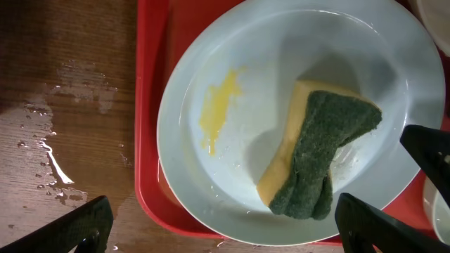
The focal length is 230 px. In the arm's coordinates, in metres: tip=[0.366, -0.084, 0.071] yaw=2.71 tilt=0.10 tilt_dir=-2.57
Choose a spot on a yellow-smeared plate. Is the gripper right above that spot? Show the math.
Yellow-smeared plate: at (232, 161)
Going straight down, the gripper lands at: (218, 133)
Offset right in the image ~ 0.010 m
Offset up in the image ~ -0.025 m
Image right, in the arm's axes = (cos(yaw), sin(yaw)) = (cos(2.71), sin(2.71)) = (-0.908, 0.418)
Image up, in the arm's axes = (-sin(yaw), cos(yaw)) = (-0.418, -0.908)
Move = offset right * image right + offset up * image up = 0.010 * (-0.908, 0.418) + (-0.025) * (-0.418, -0.908) = (0.001, 0.027) m
Goal = tip + move = (0.366, -0.084) + (0.001, 0.027) = (0.367, -0.057) m
Length of the move = sqrt(0.001**2 + 0.027**2) = 0.027 m
Lined up (within 0.02 m)? 0.027 >= 0.02, so no
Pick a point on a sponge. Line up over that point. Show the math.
Sponge: at (316, 154)
Going straight down, the gripper lands at: (218, 133)
Offset right in the image ~ 0.062 m
Offset up in the image ~ -0.002 m
Image right, in the arm's axes = (cos(yaw), sin(yaw)) = (cos(2.71), sin(2.71)) = (-0.908, 0.418)
Image up, in the arm's axes = (-sin(yaw), cos(yaw)) = (-0.418, -0.908)
Move = offset right * image right + offset up * image up = 0.062 * (-0.908, 0.418) + (-0.002) * (-0.418, -0.908) = (-0.055, 0.028) m
Goal = tip + move = (0.366, -0.084) + (-0.055, 0.028) = (0.311, -0.056) m
Length of the move = sqrt((-0.055)**2 + 0.028**2) = 0.062 m
Lined up before moving (within 0.02 m)? 0.062 >= 0.02, so no
